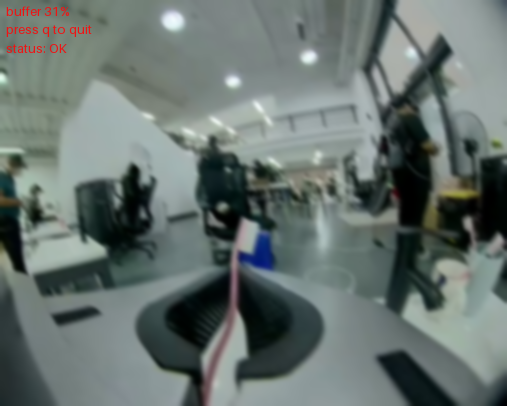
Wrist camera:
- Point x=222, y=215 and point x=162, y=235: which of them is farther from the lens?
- Point x=162, y=235.
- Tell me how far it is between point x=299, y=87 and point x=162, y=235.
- Approximately 24 feet.
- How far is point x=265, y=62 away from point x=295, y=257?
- Approximately 23 feet.
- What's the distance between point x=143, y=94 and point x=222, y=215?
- Approximately 26 feet.
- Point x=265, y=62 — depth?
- Approximately 15 feet.
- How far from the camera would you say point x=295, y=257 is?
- Approximately 5 feet.
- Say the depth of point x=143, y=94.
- Approximately 16 feet.
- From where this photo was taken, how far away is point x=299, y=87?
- Approximately 17 feet.
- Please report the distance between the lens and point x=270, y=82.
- Approximately 18 feet.
